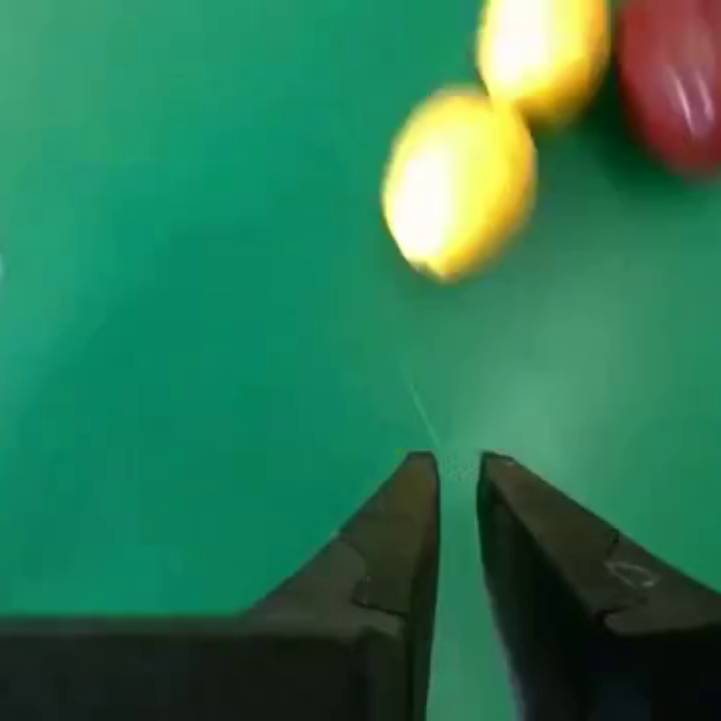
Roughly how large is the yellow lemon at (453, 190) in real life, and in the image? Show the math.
Real size ≈ 6.5 cm
Edge pixels: (416, 267), (497, 104)
Apparent size = √((497 - 416)² + (267 - 104)²) = 182 px
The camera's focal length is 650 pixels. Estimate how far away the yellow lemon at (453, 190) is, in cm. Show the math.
Distance = focal length × real size / apparent size = 650 × 6.5 / 182 = 23.2 cm
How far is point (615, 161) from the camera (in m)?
0.279
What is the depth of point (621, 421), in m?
0.267
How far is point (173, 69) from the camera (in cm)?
27.6
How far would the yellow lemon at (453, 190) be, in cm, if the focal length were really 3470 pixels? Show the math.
Distance = focal length × real size / apparent size = 3470 × 6.5 / 182 = 123.9 cm
